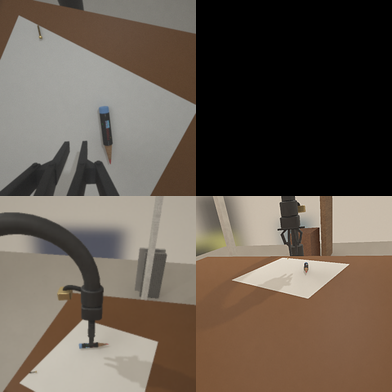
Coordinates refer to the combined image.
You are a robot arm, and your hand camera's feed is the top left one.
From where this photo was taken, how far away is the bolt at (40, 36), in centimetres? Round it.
20 centimetres
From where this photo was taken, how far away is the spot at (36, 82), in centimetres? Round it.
21 centimetres
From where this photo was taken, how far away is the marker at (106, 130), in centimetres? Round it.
20 centimetres
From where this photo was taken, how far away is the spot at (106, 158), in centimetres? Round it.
22 centimetres
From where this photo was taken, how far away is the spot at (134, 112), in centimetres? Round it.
22 centimetres
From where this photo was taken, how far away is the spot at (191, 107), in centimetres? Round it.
22 centimetres
